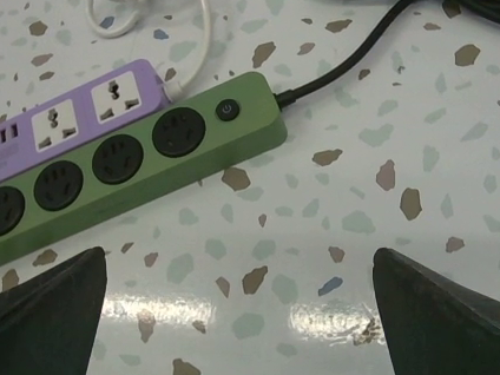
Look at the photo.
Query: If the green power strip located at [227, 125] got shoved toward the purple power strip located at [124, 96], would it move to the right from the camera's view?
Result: no
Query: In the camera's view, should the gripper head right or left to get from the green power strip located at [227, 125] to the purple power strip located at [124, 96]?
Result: left
